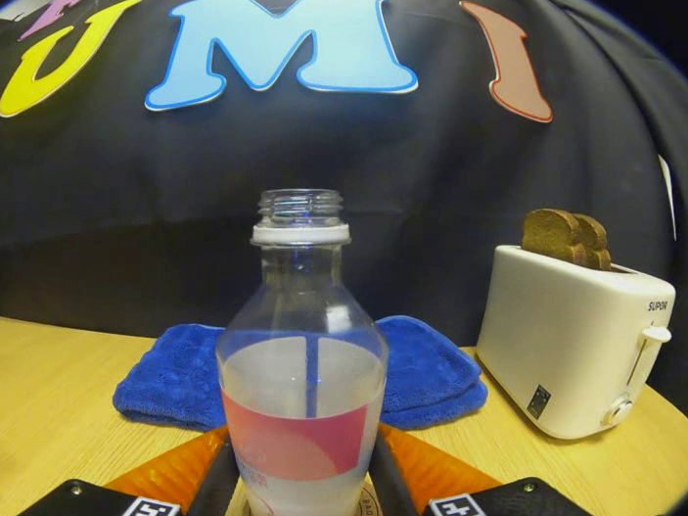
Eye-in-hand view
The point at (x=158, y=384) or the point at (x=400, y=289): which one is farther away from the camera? That's the point at (x=400, y=289).
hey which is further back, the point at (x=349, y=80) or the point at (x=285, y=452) The point at (x=349, y=80) is more distant.
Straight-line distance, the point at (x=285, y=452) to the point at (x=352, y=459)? Around 2.6 cm, point to point.
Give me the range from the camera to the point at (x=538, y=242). It's roughly 27.7 cm from the lens.
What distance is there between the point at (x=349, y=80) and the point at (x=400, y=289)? About 32.5 cm.
